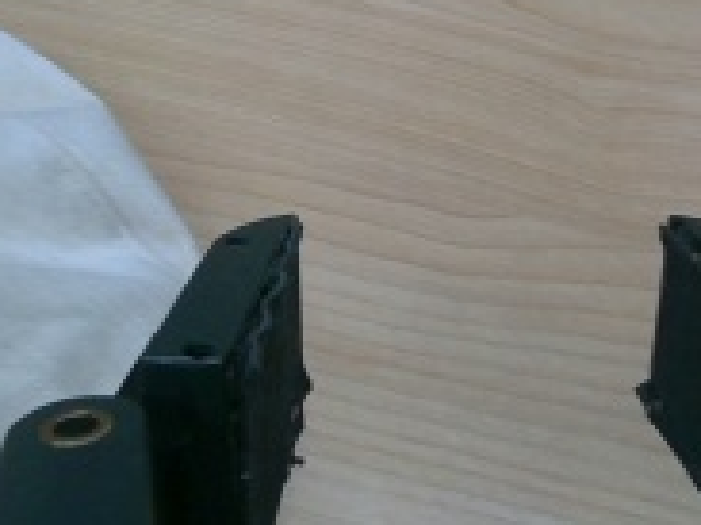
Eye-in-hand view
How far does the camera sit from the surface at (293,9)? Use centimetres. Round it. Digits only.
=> 28
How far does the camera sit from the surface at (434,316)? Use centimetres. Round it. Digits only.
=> 20
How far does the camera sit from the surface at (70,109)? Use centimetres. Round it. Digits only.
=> 21
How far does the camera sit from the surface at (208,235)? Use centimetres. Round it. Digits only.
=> 22
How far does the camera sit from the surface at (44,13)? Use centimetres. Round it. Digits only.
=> 28
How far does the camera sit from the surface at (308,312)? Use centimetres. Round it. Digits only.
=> 20
